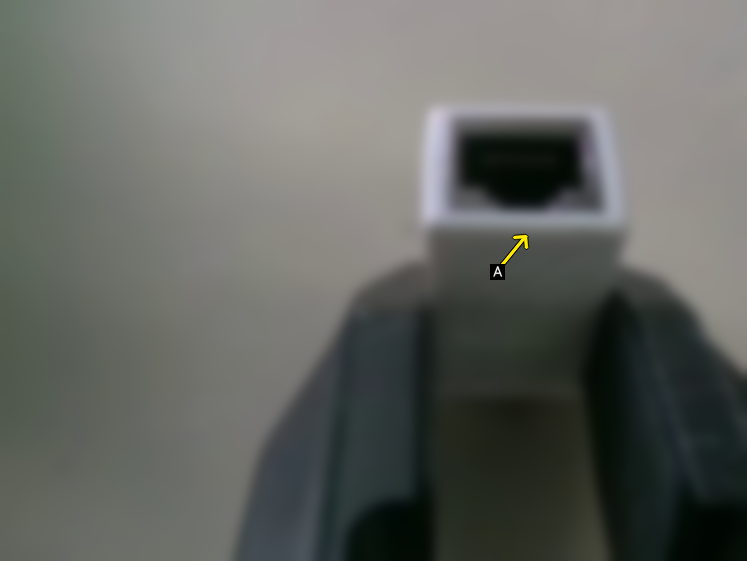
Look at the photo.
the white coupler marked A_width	0.02 m.
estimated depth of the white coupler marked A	0.08 m.
